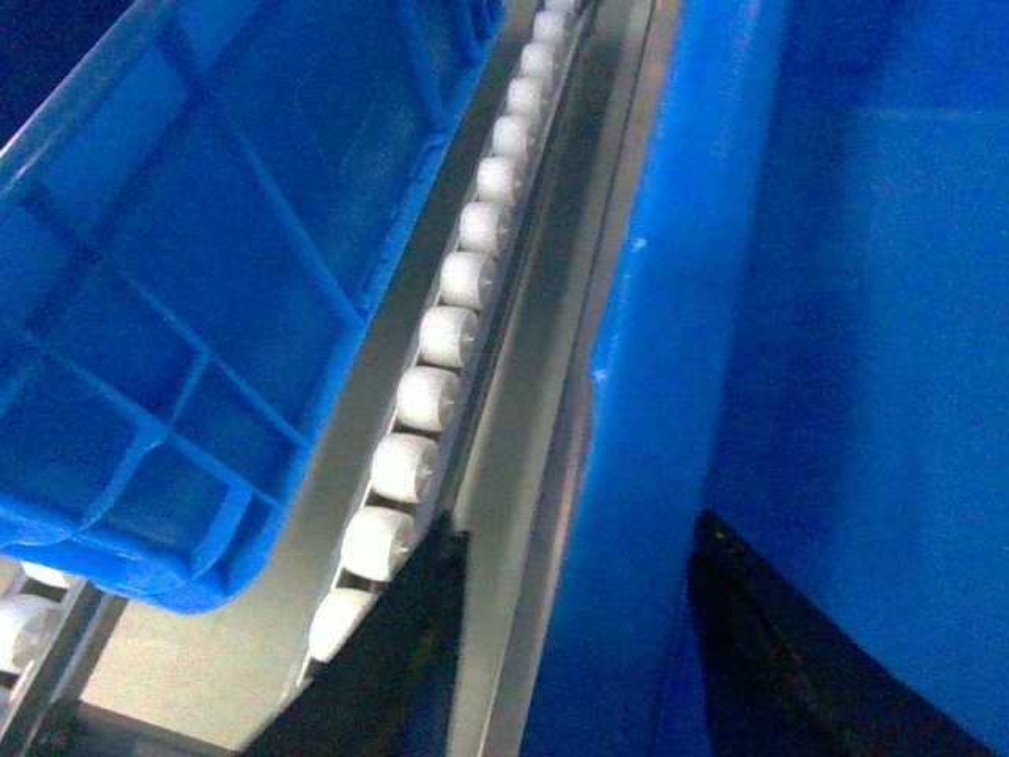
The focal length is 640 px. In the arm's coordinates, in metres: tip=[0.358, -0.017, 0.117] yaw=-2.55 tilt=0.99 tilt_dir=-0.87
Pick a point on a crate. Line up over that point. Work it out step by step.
Crate: pixel (215, 188)
Going straight down, the gripper lands at: (574, 537)
Error right in the picture ~ -0.120 m
Error up in the picture ~ 0.136 m
Picture right, in the arm's axes = (cos(yaw), sin(yaw)) = (cos(-2.55), sin(-2.55)) = (-0.830, -0.558)
Picture up, in the arm's axes = (-sin(yaw), cos(yaw)) = (0.558, -0.830)
Move = error right * picture right + error up * picture up = -0.120 * (-0.830, -0.558) + 0.136 * (0.558, -0.830) = (0.175, -0.046) m
Target = tip + move = (0.358, -0.017) + (0.175, -0.046) = (0.533, -0.063) m
Length of the move = sqrt(0.175**2 + (-0.046)**2) = 0.181 m
Already lined up (within 0.02 m)? 0.181 >= 0.02, so no
